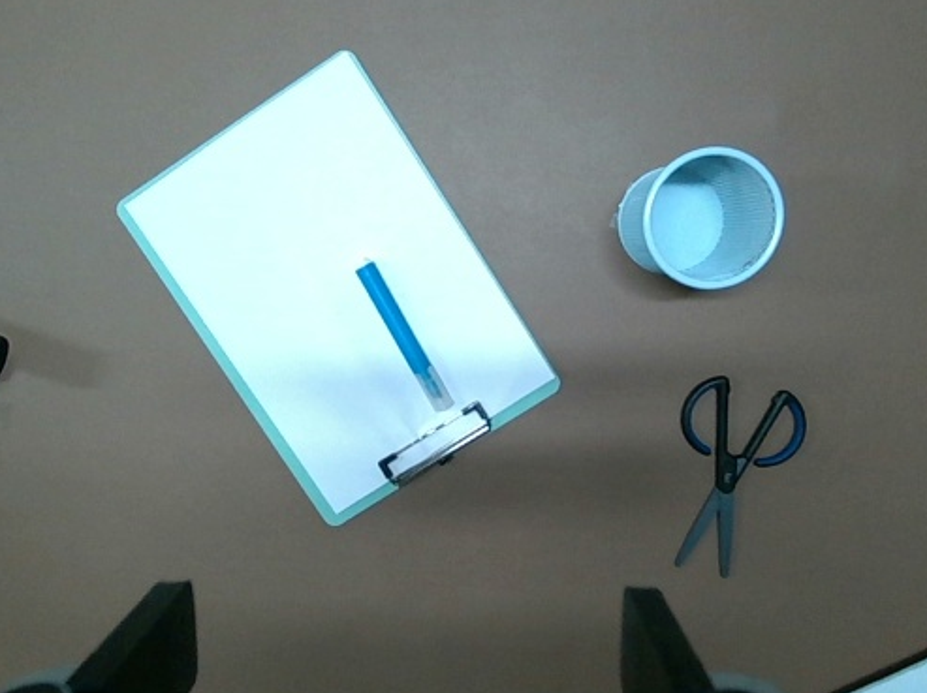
Query: Could you estimate how far the blue marker at [377, 290] is from the camera?
[A] 55.6 cm
[B] 27.0 cm
Result: A
Query: How far is the blue marker at [377, 290] displaced sideways from the gripper fingers?
[A] left by 5.1 cm
[B] right by 5.1 cm
Result: A
Query: For alignment with the blue marker at [377, 290], how much vertical motion in the tool frame does the gripper need?
[A] down by 5.3 cm
[B] up by 5.3 cm
Result: B
